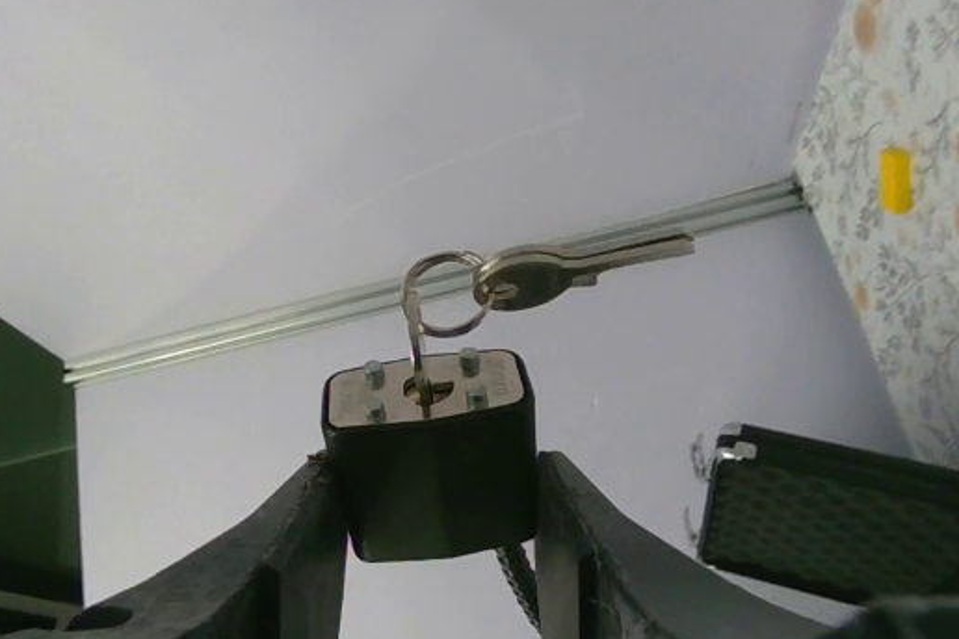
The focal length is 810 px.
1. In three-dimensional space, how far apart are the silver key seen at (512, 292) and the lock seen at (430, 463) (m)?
0.030
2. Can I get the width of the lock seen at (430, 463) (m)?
0.033
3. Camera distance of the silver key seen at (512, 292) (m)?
0.130
